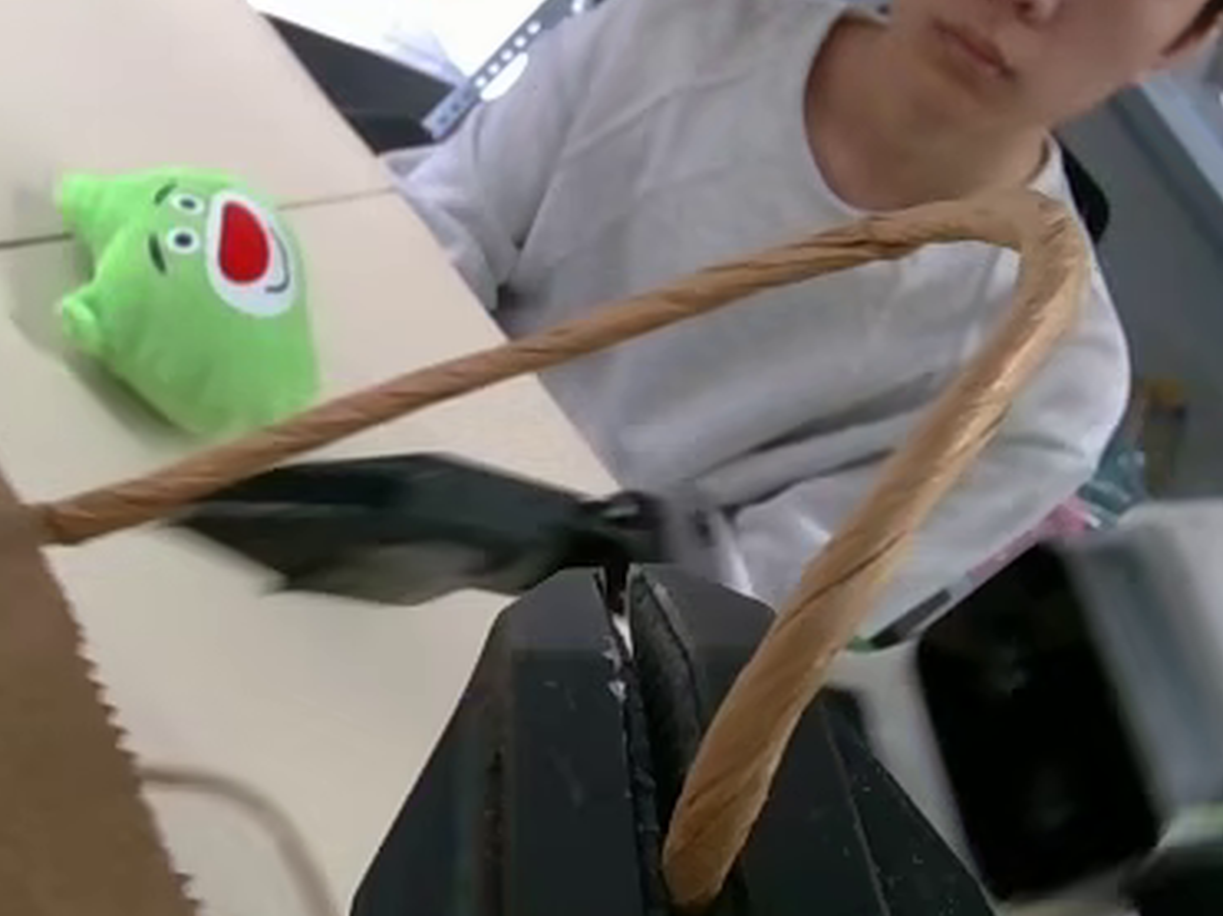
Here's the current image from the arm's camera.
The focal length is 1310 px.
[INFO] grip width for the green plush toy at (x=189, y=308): 7.7 cm
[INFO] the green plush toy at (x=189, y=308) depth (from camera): 39.8 cm
